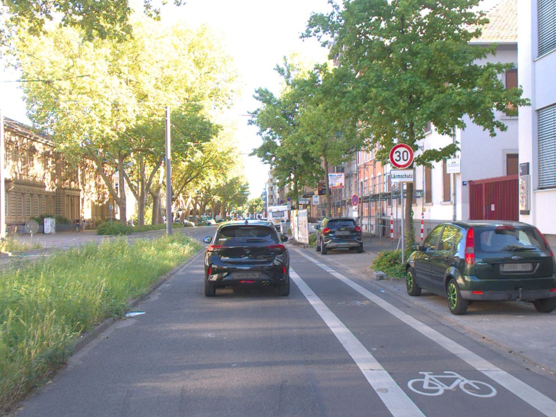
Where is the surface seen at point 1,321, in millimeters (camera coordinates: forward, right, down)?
(6281, -2750, 1075)

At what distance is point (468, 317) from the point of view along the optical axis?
10006mm

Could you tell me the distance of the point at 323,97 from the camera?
15637 millimetres

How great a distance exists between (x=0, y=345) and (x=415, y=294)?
8.83m

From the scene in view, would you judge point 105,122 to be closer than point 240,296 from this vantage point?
No

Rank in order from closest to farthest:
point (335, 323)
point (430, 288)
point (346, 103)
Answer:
point (335, 323) → point (430, 288) → point (346, 103)

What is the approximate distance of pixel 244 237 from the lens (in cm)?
1197

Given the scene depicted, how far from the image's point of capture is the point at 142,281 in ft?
41.8

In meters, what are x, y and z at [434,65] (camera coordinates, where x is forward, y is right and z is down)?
(17.28, 4.21, -3.65)

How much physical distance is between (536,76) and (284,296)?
11660 mm

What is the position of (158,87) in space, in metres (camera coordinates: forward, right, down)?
(64.71, -12.18, -11.67)

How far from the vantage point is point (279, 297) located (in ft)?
40.3

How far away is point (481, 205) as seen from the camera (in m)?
24.7

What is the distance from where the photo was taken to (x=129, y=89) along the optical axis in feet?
203

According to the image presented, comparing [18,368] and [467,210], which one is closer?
[18,368]

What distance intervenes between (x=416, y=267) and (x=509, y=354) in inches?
194

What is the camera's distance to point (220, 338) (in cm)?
823

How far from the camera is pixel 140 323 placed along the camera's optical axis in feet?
30.2

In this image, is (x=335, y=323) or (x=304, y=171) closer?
(x=335, y=323)

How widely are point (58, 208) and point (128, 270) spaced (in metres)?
70.4

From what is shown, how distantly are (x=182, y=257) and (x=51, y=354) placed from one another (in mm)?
16082

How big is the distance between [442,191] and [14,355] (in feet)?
81.9

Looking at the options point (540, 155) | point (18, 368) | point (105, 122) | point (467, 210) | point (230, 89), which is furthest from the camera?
point (230, 89)
